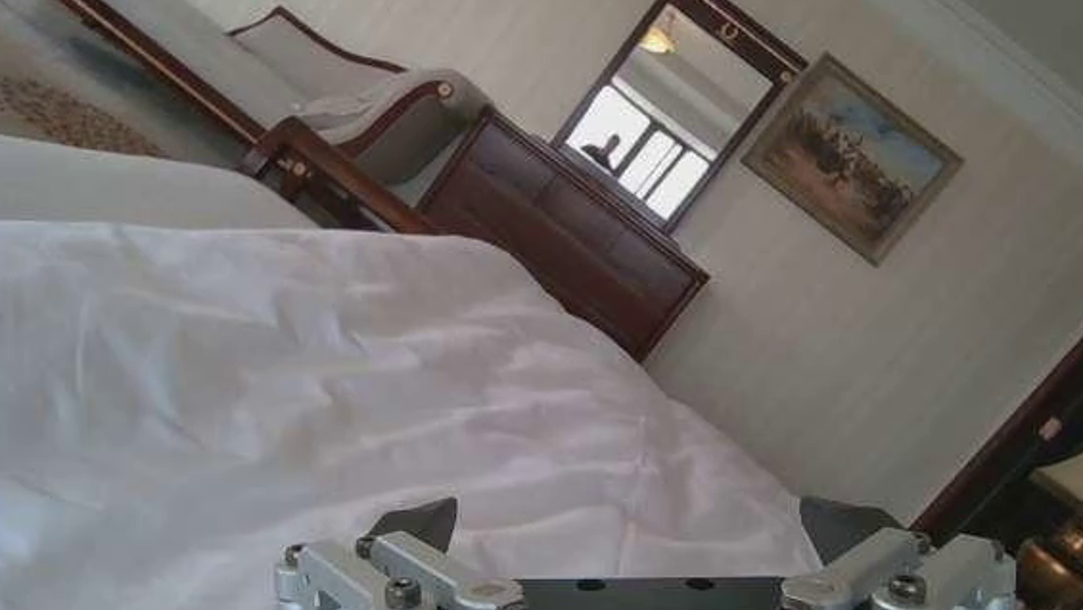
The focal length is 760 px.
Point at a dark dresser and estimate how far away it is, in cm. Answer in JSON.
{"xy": [506, 190], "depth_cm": 310.6}
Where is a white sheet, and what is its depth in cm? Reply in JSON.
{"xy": [200, 401], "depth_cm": 44.2}
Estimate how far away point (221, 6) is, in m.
3.54
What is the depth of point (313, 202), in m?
3.04
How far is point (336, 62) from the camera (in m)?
3.42
